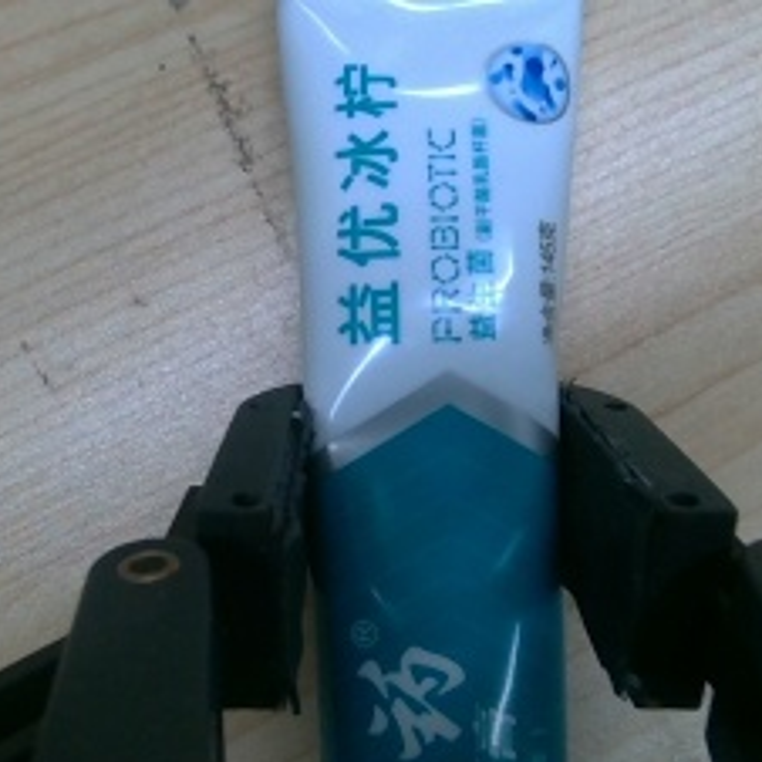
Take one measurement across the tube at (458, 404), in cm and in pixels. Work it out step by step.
Physical size ≈ 2.9 cm
Endpoints: (308, 404), (554, 404)
Size in pixels = 554 - 308 = 246 px
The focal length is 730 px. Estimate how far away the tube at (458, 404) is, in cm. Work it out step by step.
Depth = focal length * physical size / size in pixels = 730 * 2.9 / 246 = 8.6 cm
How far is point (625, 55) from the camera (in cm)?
11.0
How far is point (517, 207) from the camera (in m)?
0.084
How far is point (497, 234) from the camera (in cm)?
8.4
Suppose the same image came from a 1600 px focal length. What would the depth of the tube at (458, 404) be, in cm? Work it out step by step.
Depth = focal length * physical size / size in pixels = 1600 * 2.9 / 246 = 18.9 cm
